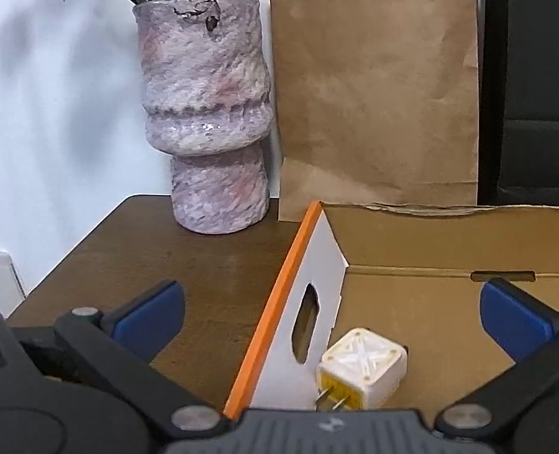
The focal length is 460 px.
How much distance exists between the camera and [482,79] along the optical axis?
42.5 centimetres

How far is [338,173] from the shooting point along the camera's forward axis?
480mm

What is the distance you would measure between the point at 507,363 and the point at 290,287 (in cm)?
16.7

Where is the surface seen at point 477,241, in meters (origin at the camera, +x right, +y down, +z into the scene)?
(0.167, 0.016, 0.370)

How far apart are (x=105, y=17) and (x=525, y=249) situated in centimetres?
55.4

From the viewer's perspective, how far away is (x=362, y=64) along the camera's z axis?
0.42 m

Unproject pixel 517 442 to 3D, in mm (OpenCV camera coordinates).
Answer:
(31, 31, 52)

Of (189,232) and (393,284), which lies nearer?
(393,284)

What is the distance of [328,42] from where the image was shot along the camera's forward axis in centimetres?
42.9

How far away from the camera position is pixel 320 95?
45.3 centimetres

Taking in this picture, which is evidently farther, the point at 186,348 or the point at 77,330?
the point at 186,348

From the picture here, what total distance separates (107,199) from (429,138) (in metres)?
0.47

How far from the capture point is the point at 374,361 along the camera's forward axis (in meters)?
0.27

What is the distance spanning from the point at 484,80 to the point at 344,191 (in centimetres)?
18.7

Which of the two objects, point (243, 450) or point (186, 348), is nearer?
point (243, 450)

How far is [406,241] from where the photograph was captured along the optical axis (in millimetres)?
386

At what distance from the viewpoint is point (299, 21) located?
0.43m

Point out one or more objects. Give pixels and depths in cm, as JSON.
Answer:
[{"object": "brown wooden table", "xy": [162, 250], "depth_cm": 48.0}, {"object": "brown paper bag", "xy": [376, 90], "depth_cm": 42.6}, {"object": "cream cube-shaped plug adapter", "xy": [363, 376], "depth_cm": 26.3}, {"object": "open cardboard box", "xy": [498, 231], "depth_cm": 36.0}]
